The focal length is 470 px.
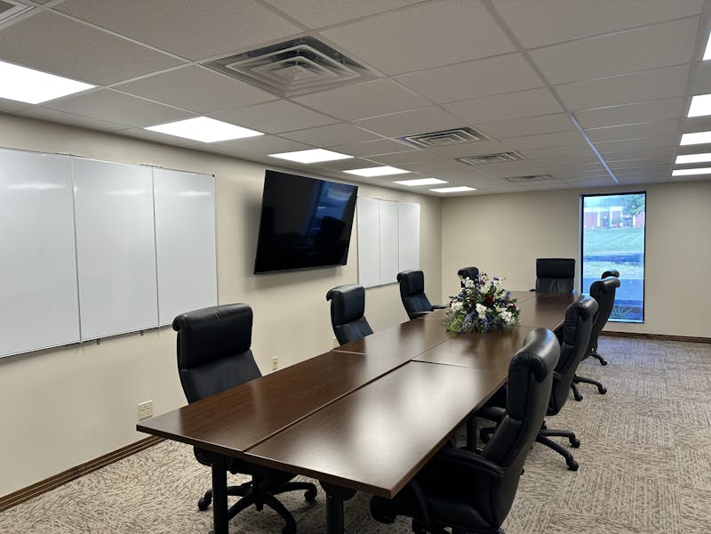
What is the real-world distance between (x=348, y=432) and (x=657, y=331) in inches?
289

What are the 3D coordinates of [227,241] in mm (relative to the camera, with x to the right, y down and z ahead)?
(-1233, -243, 4543)

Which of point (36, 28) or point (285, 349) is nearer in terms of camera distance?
point (36, 28)

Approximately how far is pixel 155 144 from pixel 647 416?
483 cm

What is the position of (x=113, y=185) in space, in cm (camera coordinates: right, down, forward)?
(-179, -60, 350)

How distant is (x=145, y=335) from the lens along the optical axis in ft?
12.5

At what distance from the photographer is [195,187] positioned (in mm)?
4156

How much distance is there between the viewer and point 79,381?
334cm

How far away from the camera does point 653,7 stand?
1.73m

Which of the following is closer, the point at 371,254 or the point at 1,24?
the point at 1,24

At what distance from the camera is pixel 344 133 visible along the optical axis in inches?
142

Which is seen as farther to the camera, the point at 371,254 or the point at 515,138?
the point at 371,254

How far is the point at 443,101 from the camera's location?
2854 millimetres

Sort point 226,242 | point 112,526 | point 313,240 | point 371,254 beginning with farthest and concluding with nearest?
point 371,254 > point 313,240 > point 226,242 > point 112,526

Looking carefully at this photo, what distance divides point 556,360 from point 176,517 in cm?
233

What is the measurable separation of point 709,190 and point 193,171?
288 inches

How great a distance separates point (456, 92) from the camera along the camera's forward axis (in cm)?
268

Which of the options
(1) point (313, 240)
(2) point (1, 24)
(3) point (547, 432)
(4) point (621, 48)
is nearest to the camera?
(2) point (1, 24)

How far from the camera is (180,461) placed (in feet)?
11.5

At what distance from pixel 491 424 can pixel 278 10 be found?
3.70 meters

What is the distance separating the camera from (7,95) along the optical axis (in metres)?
2.60

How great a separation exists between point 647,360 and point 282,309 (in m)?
4.75

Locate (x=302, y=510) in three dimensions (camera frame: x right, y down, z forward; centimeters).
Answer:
(-32, 146, 284)
